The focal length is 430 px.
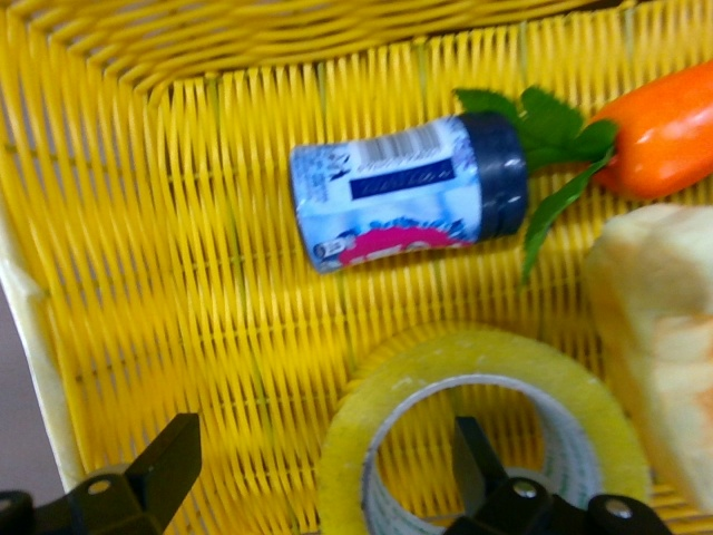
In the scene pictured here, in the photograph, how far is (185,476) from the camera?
13.7 centimetres

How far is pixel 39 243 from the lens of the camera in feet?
0.47

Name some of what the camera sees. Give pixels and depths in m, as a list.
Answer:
- tape (468, 368): 0.144 m
- pale chunk (657, 334): 0.142 m

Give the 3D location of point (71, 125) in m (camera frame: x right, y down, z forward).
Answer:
(-0.103, -0.052, 0.153)

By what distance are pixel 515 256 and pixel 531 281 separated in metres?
0.01

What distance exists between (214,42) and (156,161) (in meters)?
0.05

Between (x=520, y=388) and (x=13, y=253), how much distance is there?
170 mm

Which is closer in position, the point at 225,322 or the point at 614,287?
the point at 614,287

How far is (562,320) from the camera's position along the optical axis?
0.19 m

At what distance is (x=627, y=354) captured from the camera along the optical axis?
16.3cm

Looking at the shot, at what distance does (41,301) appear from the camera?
141 mm

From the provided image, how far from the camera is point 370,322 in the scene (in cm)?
19.4

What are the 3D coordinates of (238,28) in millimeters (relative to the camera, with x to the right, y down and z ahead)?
(-45, -90, 160)

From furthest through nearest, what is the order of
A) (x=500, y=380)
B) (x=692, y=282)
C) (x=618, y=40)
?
1. (x=618, y=40)
2. (x=500, y=380)
3. (x=692, y=282)

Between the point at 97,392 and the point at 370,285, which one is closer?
the point at 97,392

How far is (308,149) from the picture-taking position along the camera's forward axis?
0.487ft

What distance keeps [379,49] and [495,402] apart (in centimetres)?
16.3

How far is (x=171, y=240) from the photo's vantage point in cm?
18.8
